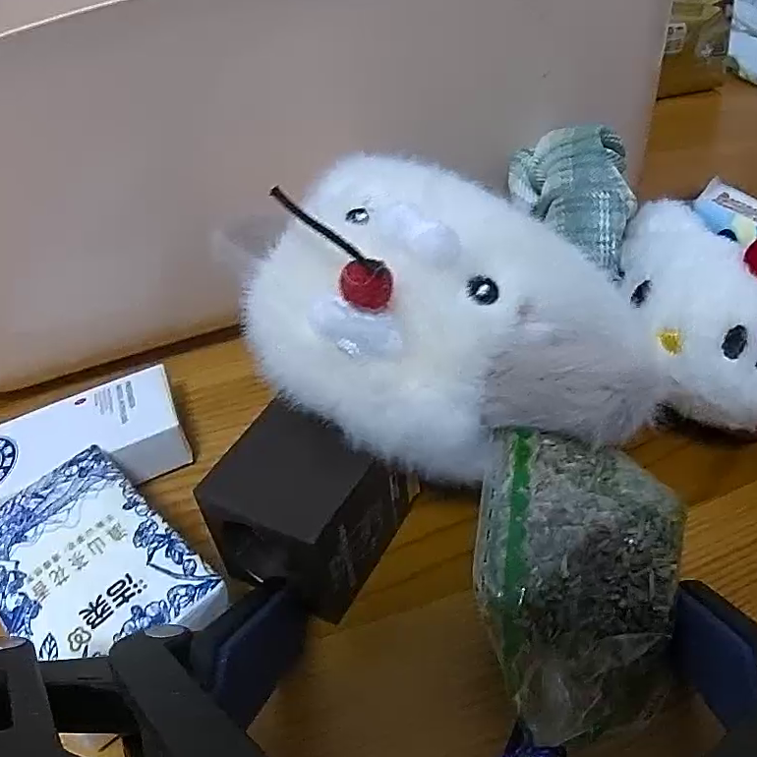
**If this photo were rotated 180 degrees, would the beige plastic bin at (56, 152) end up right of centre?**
Yes.

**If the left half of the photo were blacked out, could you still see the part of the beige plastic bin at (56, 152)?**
No.

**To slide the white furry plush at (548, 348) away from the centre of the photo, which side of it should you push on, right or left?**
Left.

